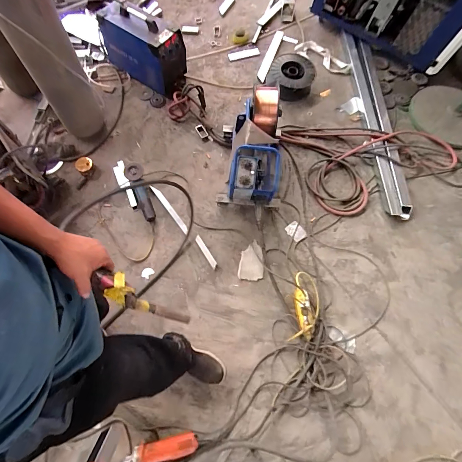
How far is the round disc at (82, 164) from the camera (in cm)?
150.2
